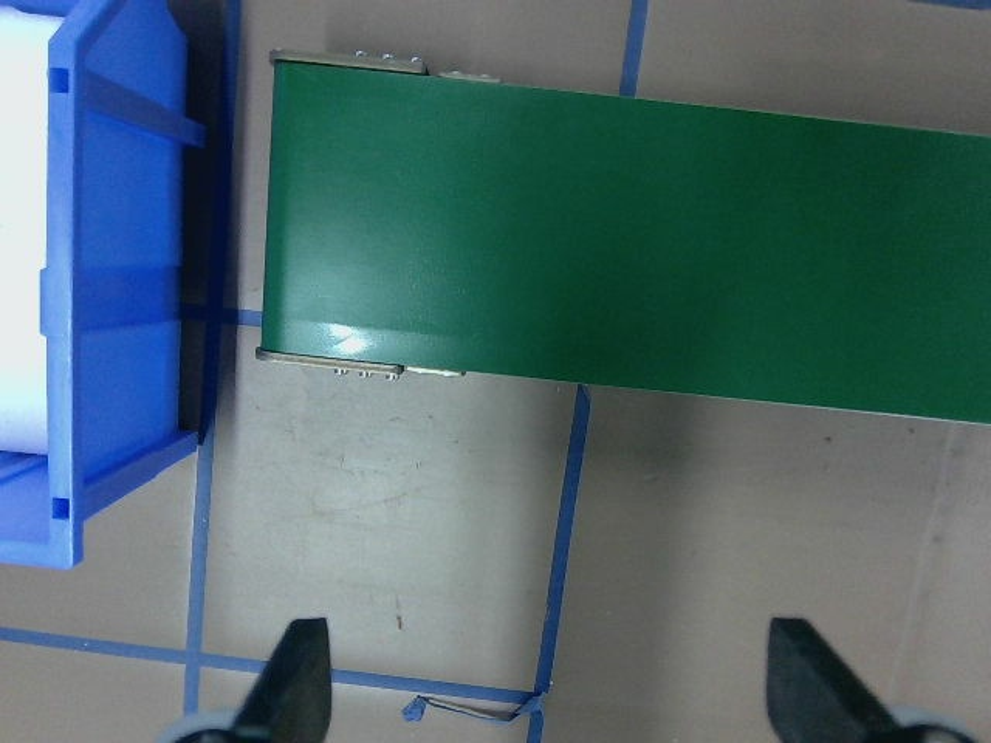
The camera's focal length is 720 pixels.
What side-to-side motion aligns the claw with the long green conveyor belt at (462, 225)? No need to be exact.

left 3 cm

fingertips to the long green conveyor belt, forward component along the gripper's pointing direction only? No need to be exact.

23 cm

Teleop check: in the wrist view, should I jog up or down to line up with the long green conveyor belt, and how far? No need to be exact.

up 11 cm

